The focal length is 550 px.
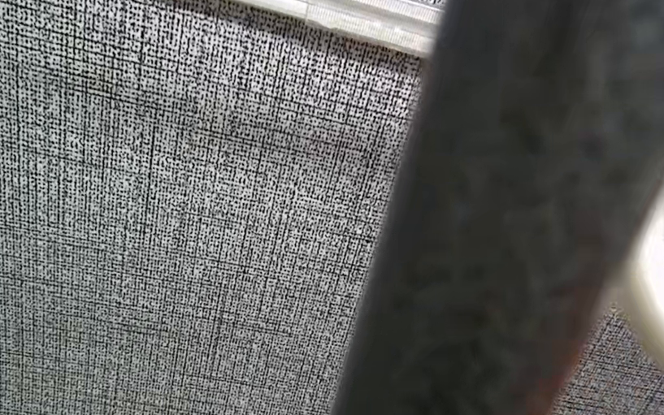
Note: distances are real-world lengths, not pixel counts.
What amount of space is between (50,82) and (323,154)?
228 mm

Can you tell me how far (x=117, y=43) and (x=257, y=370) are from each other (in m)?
0.317

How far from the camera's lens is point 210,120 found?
46.2 centimetres

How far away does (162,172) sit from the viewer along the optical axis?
1.543ft

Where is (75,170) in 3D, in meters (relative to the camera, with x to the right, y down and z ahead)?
(-0.220, -0.028, 0.456)

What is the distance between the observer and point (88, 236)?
0.477 metres

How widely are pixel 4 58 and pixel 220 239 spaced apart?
0.218 metres

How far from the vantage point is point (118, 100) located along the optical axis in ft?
1.454

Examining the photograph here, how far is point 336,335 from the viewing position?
0.552m

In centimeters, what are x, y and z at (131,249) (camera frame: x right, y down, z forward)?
(-18.6, 3.8, 48.8)

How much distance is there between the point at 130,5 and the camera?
16.50 inches

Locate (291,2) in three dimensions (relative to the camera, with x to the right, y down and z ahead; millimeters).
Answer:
(-32, -136, 418)

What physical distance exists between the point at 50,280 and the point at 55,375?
104 mm

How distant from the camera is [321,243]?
51.9 centimetres

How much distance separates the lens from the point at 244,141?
0.473m

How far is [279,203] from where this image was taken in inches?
19.61

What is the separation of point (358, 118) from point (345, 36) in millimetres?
63
